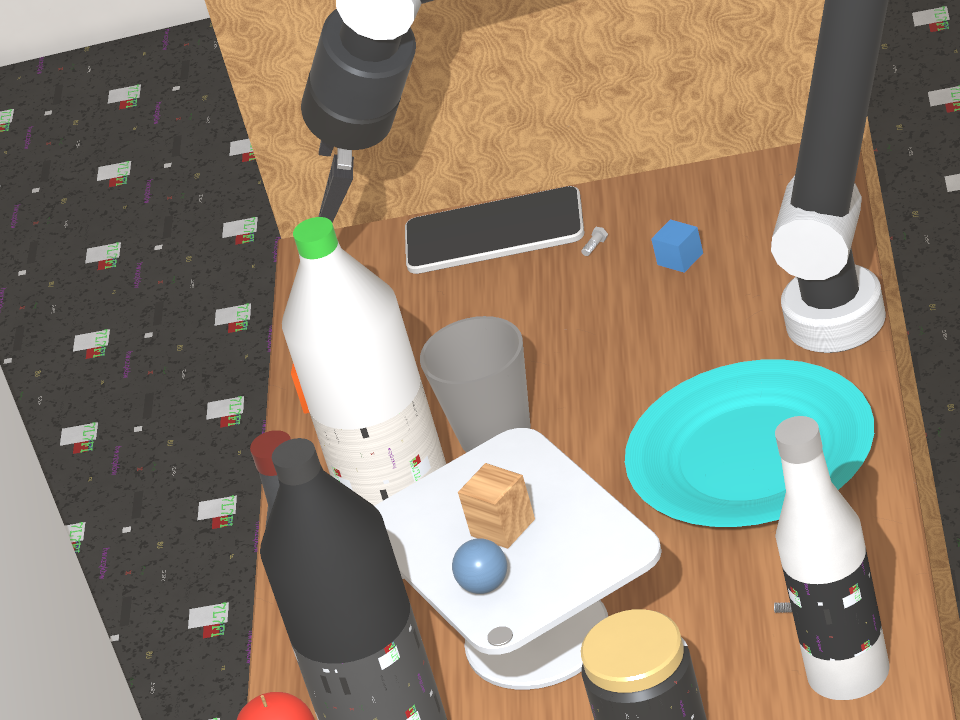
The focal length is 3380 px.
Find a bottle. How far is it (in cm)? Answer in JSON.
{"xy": [343, 597], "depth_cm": 229.8}
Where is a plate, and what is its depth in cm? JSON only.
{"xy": [732, 443], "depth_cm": 265.7}
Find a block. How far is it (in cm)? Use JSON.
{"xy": [496, 505], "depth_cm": 243.3}
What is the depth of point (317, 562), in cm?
228.4
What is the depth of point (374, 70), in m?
2.601
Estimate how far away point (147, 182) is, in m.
4.800
